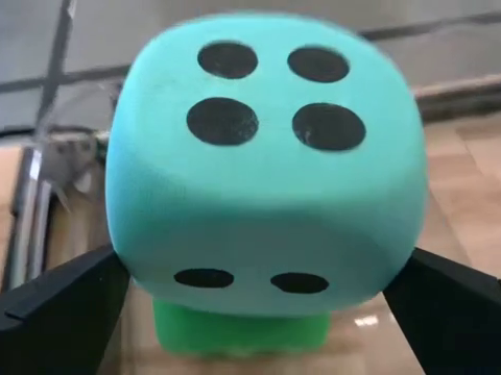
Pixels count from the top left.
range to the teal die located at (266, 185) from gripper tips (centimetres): 4.7
